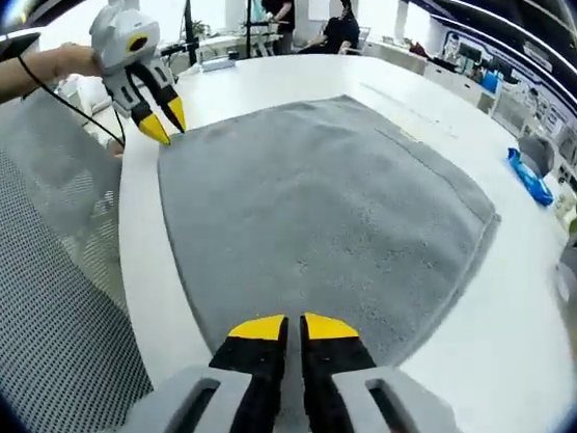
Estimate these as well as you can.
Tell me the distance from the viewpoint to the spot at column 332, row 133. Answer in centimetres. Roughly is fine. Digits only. 29
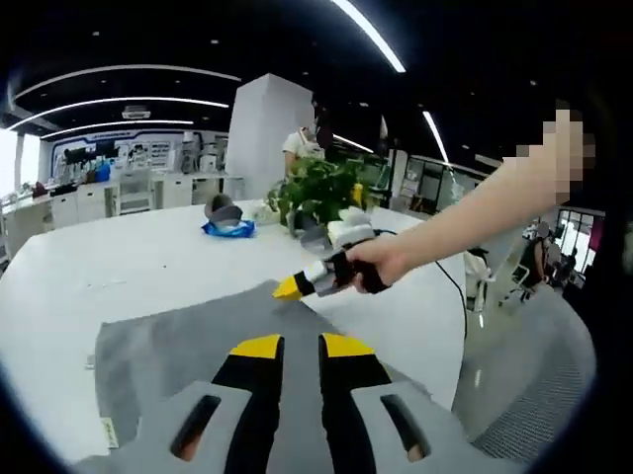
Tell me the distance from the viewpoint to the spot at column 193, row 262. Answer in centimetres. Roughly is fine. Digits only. 45
